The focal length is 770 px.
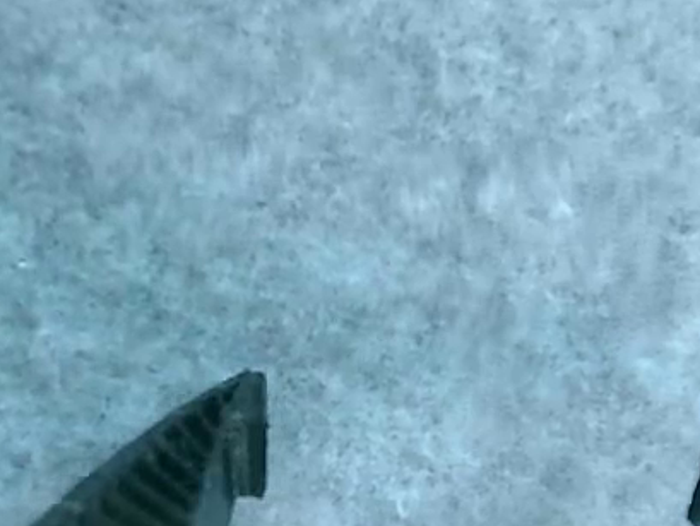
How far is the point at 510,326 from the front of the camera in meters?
0.13

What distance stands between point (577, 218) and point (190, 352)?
2.65 inches

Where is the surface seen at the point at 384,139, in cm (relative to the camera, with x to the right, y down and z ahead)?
(0.6, -2.0, 12.7)

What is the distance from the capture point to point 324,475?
126 mm

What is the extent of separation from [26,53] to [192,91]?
0.088 feet

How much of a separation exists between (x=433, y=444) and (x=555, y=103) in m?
0.06

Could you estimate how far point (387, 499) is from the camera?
0.13 m

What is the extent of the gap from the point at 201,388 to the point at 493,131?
0.209 ft

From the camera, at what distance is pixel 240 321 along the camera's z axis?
12.4cm

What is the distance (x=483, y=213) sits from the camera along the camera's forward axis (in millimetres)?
128

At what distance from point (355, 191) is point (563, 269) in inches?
1.46

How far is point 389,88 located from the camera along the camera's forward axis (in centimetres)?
12.7

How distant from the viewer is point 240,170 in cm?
12.5

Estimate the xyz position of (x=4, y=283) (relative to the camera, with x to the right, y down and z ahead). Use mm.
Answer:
(-55, 3, 121)

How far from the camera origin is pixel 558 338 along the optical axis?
0.424ft

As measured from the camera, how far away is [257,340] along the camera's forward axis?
0.12 metres

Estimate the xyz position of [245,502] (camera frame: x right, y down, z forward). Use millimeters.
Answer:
(-17, 39, 124)

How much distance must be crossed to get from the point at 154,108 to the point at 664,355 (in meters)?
0.09
